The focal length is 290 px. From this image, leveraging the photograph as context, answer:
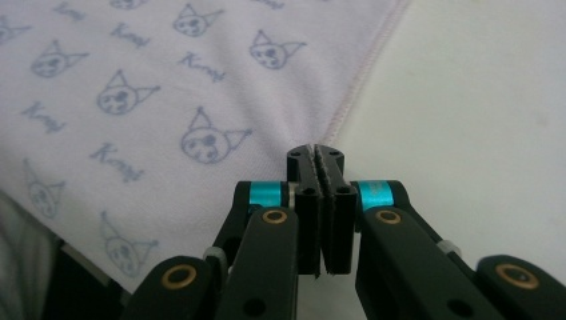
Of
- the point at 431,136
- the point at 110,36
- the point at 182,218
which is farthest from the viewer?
the point at 110,36

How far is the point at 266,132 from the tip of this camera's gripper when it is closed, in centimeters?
2.9

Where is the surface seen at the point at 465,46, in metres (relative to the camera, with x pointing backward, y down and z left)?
(-0.142, -0.056, -0.090)

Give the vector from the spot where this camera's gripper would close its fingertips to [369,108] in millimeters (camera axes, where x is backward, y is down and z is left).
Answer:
(-17, -29, -30)

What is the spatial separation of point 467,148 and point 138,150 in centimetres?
13.6

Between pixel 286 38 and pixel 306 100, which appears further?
pixel 286 38

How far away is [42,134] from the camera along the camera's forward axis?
127 millimetres

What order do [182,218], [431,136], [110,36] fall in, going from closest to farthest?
[182,218], [431,136], [110,36]

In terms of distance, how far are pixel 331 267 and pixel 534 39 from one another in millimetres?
153

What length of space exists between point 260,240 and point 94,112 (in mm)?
113

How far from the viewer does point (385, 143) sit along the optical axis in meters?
0.121

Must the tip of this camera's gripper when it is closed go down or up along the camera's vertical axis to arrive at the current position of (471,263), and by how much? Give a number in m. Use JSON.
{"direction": "down", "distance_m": 0.028}

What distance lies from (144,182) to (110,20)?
12.8cm

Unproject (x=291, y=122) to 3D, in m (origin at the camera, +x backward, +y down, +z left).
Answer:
(-0.130, -0.017, -0.004)

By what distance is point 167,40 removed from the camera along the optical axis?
162 millimetres

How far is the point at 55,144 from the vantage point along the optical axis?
12.3 cm

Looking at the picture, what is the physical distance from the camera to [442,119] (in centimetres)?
12.4

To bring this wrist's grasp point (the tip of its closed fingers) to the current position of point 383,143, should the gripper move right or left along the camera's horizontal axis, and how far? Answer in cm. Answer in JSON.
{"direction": "right", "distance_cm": 3.3}

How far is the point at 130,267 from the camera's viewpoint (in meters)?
0.097

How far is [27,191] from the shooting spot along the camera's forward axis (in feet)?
0.384

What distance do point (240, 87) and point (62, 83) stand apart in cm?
9.5

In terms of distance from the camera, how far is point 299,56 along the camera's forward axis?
148mm

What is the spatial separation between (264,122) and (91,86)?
0.091 m

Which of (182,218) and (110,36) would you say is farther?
(110,36)

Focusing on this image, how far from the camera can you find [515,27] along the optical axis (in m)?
0.146

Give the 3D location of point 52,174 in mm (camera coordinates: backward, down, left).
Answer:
(-113, 6, 91)

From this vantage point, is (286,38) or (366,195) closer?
(366,195)
